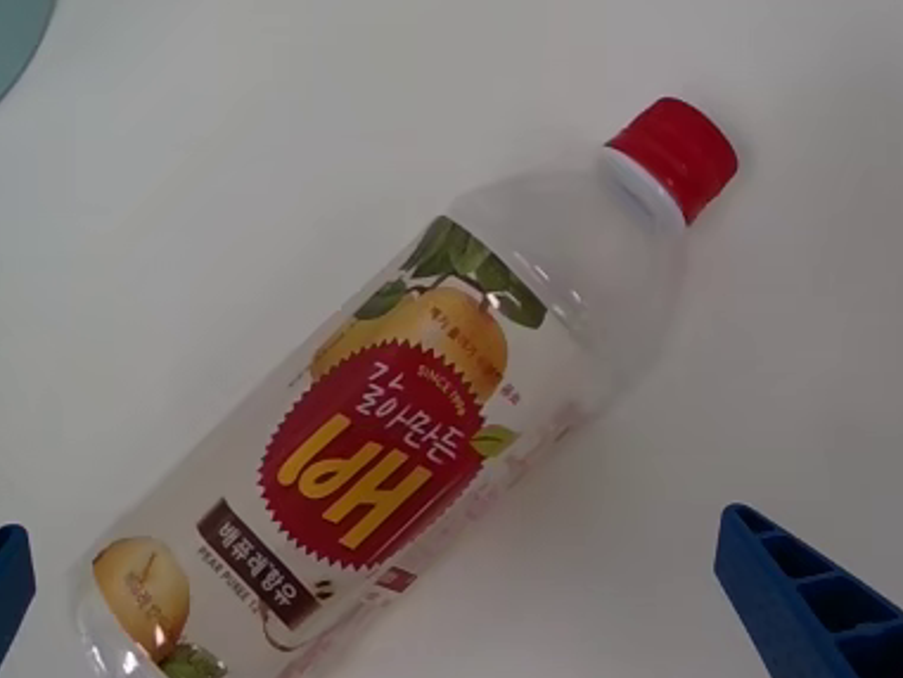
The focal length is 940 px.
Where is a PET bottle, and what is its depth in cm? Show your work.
Position in the image: (404, 427)
Opposite edges: (329, 319), (496, 497)
Size in pixels = √((496 - 329)² + (497 - 319)²) = 244 px
Actual size ≈ 6.4 cm
Distance from the camera = focal length × actual size / size in pixels = 940 × 6.4 / 244 = 24.7 cm
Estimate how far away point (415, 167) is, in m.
0.318
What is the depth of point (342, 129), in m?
0.332
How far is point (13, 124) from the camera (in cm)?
38.5
